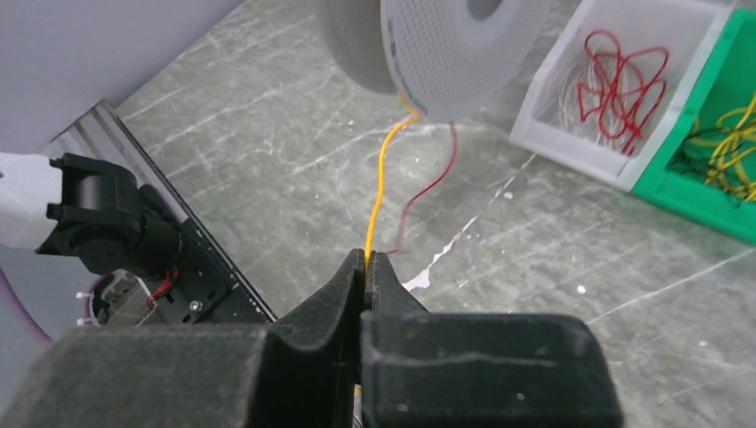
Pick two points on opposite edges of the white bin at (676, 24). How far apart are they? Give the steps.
Physical size ≈ 12.1 cm
Edge pixels: (557, 40), (684, 104)
Size in pixels = √((684 − 557)² + (104 − 40)²) = 142 px
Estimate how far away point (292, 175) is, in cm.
46.1
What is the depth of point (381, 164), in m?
0.436
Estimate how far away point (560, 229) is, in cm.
37.5
